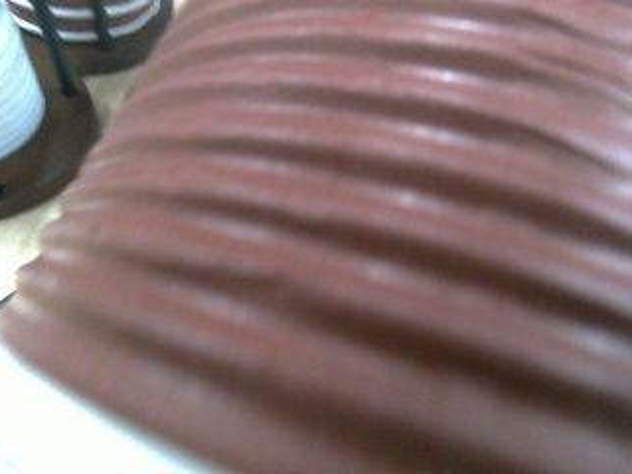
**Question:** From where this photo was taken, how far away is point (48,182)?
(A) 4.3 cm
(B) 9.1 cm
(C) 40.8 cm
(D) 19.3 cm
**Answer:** D

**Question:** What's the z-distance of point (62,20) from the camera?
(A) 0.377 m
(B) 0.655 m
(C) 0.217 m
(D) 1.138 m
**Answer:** C

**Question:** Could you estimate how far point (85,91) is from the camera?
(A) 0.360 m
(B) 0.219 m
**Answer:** B

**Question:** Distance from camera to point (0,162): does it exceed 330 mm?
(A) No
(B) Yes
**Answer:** A

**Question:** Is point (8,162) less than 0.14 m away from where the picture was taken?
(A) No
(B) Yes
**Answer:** A

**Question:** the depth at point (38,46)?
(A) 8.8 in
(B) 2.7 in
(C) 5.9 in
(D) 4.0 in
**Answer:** A

